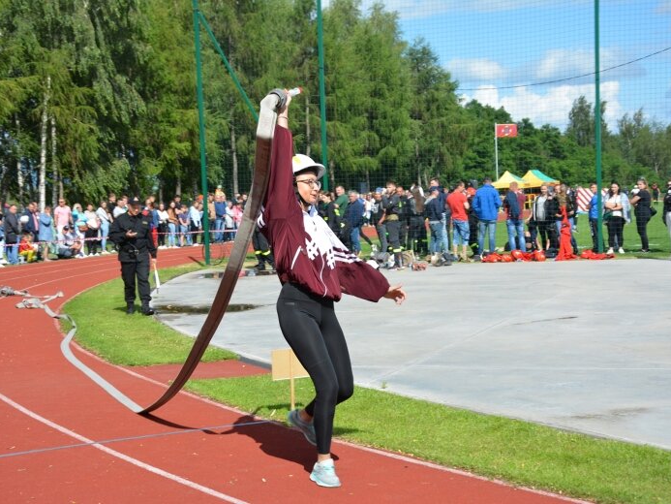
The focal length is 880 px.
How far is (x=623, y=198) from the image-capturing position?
24.8 m

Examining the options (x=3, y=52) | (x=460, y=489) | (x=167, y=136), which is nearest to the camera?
(x=460, y=489)

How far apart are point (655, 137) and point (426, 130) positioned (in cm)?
1167

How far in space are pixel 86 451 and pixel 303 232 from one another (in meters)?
2.79

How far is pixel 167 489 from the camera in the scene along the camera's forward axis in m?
6.16

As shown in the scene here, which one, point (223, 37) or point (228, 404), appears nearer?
point (228, 404)

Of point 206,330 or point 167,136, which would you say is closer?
point 206,330

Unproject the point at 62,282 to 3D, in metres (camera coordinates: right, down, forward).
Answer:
(-7.17, 0.80, 23.19)

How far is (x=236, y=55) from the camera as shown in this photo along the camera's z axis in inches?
1986

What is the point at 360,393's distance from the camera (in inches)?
351

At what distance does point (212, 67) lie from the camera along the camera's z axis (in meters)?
49.1

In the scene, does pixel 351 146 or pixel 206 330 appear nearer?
pixel 206 330

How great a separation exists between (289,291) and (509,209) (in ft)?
61.7

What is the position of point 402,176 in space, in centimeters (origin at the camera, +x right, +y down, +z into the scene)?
(220, -247, 2896)

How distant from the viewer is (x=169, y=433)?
25.4ft

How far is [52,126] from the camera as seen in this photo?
136 feet

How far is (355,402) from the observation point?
860 centimetres

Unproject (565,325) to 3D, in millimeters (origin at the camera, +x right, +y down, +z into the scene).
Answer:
(3292, 1044, 12527)

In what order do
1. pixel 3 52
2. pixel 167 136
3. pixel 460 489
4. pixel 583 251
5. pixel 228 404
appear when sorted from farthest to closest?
pixel 167 136, pixel 3 52, pixel 583 251, pixel 228 404, pixel 460 489

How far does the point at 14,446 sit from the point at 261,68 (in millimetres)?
42201

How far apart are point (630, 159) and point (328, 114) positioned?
1042cm

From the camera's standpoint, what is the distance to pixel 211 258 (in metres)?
29.0

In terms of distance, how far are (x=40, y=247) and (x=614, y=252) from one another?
738 inches
